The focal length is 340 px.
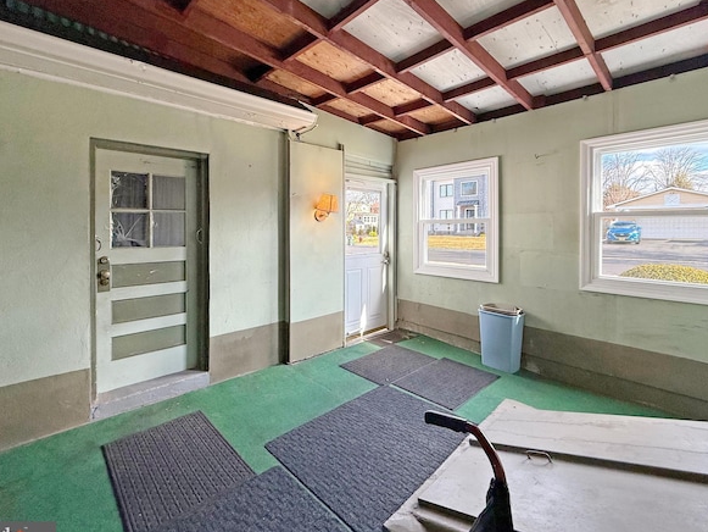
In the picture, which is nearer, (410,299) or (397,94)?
(397,94)

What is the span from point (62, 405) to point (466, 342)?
3696 mm

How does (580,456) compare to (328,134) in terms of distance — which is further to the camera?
(328,134)

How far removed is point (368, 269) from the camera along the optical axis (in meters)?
4.45

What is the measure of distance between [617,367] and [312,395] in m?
2.61

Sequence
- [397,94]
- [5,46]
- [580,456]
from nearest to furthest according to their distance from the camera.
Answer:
[580,456] < [5,46] < [397,94]

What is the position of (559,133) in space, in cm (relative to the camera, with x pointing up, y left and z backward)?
(124, -192, -314)

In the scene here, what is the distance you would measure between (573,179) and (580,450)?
2.42 metres

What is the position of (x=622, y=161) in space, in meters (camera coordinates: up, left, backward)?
(0.90, -2.30, -2.90)

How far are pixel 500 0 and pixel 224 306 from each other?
3.05 m

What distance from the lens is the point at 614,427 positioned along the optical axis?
182cm

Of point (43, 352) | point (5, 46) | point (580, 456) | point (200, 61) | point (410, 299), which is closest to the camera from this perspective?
point (580, 456)

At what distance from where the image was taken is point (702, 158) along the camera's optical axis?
2.55m

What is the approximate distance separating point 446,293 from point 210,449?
9.70 feet

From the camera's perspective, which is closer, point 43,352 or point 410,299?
point 43,352

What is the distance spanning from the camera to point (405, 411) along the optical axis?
8.63 ft

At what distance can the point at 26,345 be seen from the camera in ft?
7.16

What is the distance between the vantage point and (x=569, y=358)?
318cm

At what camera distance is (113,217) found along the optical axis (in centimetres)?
263

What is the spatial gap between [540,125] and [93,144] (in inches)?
151

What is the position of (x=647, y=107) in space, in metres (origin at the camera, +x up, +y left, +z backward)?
(1.26, -2.33, -2.68)

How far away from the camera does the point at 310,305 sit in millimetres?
3658

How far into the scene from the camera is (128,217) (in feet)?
8.86
